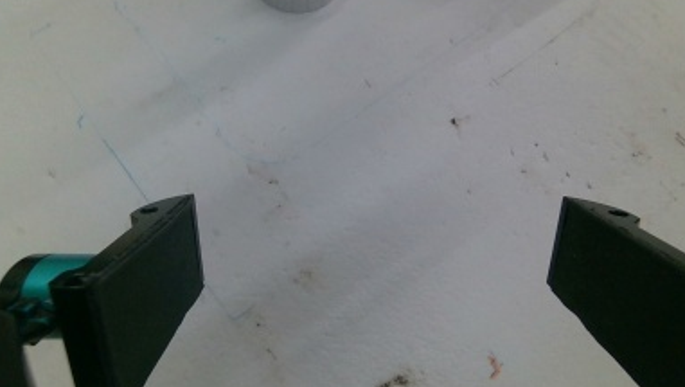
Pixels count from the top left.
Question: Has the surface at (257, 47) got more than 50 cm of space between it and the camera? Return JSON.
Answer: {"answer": false}

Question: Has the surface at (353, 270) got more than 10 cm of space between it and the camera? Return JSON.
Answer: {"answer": true}

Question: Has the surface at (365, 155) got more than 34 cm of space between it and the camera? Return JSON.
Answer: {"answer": false}

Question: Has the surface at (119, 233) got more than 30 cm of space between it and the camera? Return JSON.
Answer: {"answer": false}

